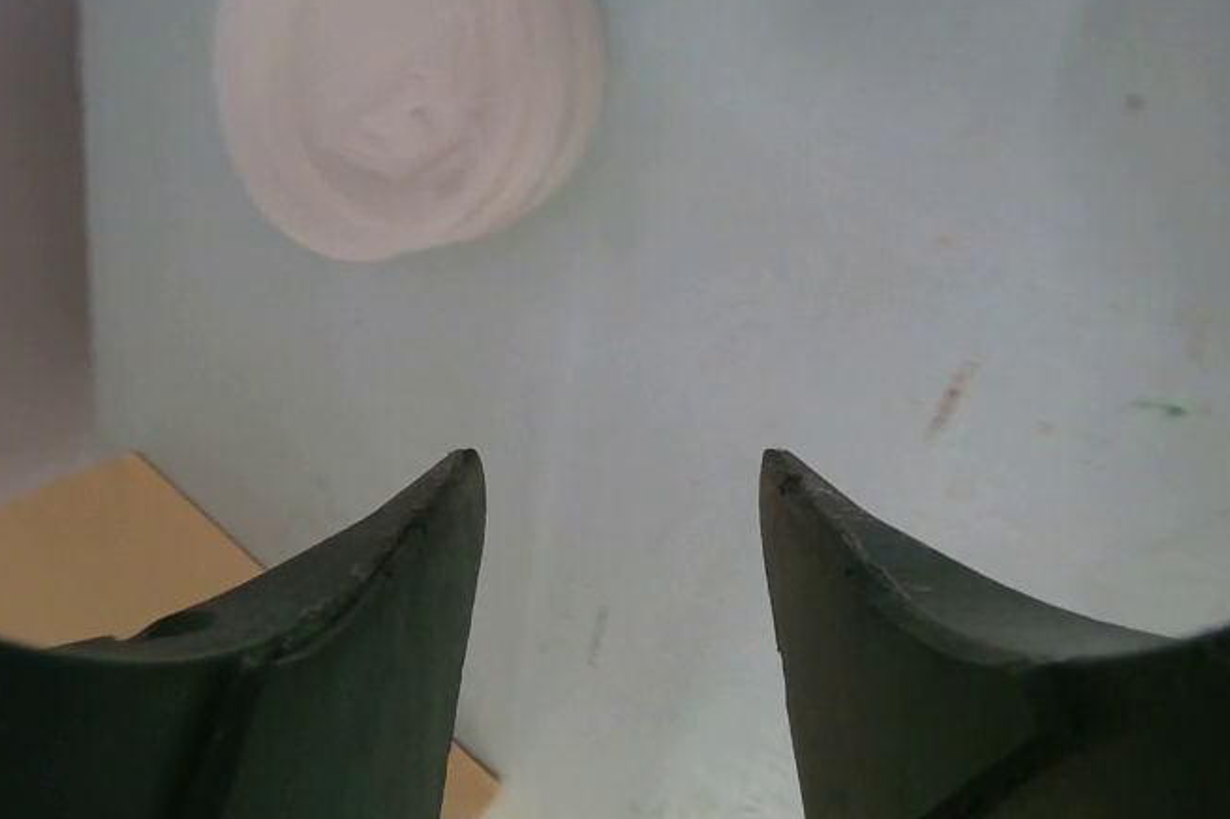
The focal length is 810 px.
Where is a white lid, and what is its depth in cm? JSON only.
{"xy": [412, 40], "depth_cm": 19.2}
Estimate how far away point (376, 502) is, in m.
0.295
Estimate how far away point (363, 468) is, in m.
0.292
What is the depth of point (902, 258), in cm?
19.8
